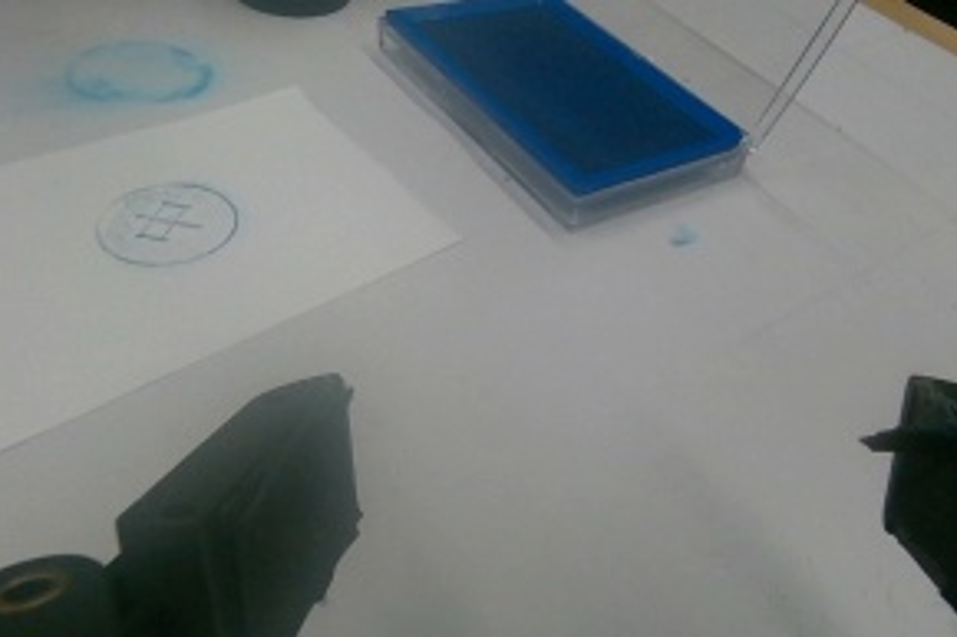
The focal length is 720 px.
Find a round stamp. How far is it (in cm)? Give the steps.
Pixel: (169, 222)
Opposite edges: (97, 226), (235, 226)
Apparent size = 235 - 97 = 138 px
Physical size ≈ 3.9 cm
Depth = focal length * physical size / apparent size = 720 * 3.9 / 138 = 20.3 cm
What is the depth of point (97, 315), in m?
0.191
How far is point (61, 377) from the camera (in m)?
0.177
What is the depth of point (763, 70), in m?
0.350
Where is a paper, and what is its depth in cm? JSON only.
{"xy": [77, 268], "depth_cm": 20.0}
